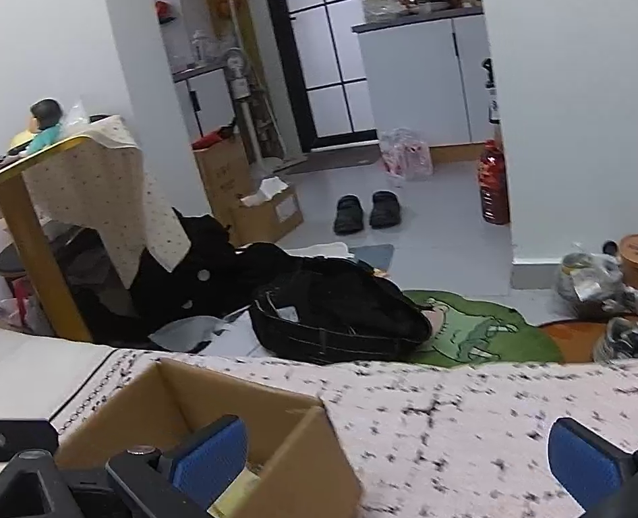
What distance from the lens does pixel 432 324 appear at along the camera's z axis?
48.76 inches

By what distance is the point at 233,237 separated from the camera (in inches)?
78.88

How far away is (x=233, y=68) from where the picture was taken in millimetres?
2873

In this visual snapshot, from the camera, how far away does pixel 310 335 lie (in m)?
1.009

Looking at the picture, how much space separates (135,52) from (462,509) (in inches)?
67.01

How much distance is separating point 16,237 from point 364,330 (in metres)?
0.791

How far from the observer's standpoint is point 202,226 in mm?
1512

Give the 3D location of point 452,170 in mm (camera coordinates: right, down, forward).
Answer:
(603, -412, 2248)

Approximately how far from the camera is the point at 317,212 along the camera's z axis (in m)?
2.227

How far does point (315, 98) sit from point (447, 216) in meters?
1.642

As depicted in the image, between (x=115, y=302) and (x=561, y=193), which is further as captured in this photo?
(x=115, y=302)

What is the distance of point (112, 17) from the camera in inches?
56.62

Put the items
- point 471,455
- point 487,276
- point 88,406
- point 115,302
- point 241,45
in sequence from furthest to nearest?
1. point 241,45
2. point 115,302
3. point 487,276
4. point 88,406
5. point 471,455

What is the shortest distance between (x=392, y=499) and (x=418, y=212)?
1.691 metres

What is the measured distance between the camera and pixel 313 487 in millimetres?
242

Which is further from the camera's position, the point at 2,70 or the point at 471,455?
the point at 2,70

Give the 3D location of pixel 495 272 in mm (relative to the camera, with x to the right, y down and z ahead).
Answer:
(508, 34, 1399)

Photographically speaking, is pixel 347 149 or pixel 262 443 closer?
pixel 262 443

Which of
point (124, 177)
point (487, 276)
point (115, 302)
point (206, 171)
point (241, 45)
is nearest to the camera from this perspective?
point (124, 177)

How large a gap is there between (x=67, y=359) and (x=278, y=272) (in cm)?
93.9

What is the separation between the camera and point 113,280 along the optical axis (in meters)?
1.594

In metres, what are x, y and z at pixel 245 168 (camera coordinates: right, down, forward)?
(-0.312, -0.377, 2.069)

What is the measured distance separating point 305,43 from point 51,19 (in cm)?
181.3
